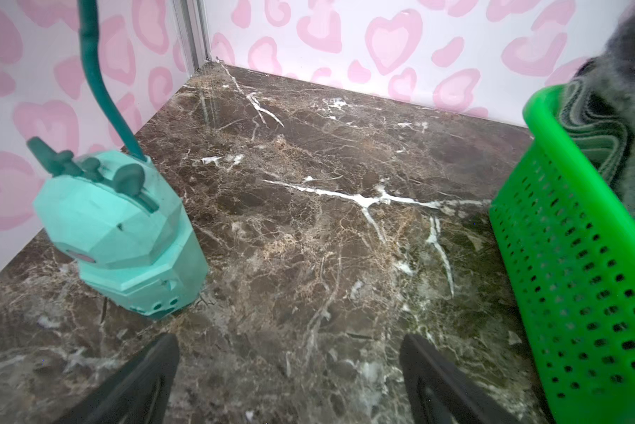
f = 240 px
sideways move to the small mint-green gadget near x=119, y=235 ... left 72 millimetres
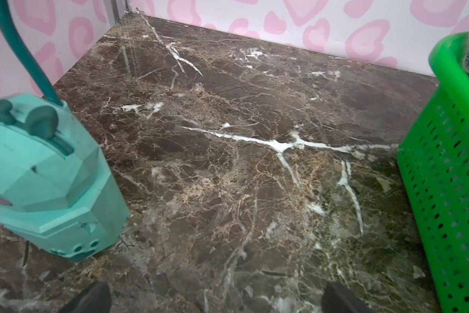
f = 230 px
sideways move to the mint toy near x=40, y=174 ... left 76 millimetres
